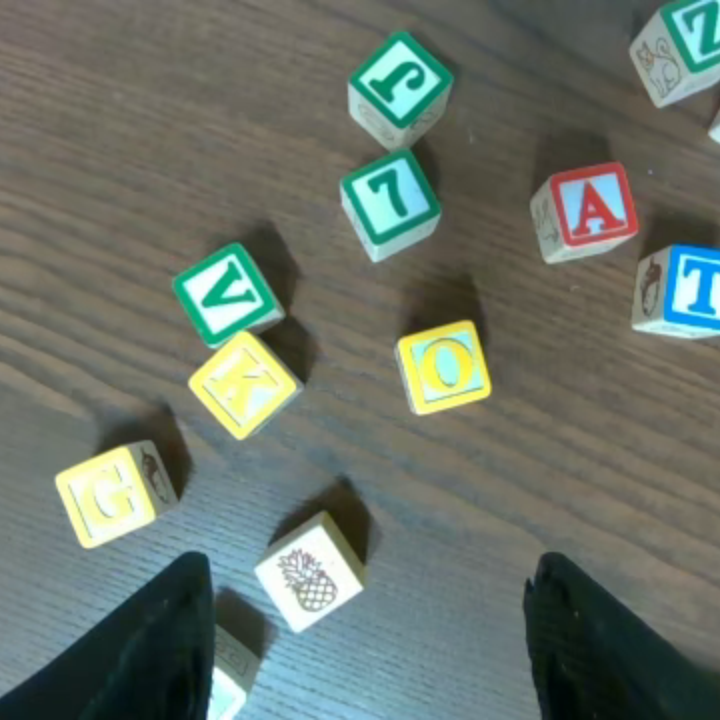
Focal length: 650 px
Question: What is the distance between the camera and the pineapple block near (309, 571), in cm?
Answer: 23.8

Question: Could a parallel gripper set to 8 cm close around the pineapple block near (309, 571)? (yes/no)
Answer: yes

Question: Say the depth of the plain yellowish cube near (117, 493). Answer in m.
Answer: 0.240

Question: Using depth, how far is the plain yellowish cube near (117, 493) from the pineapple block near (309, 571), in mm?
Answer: 77

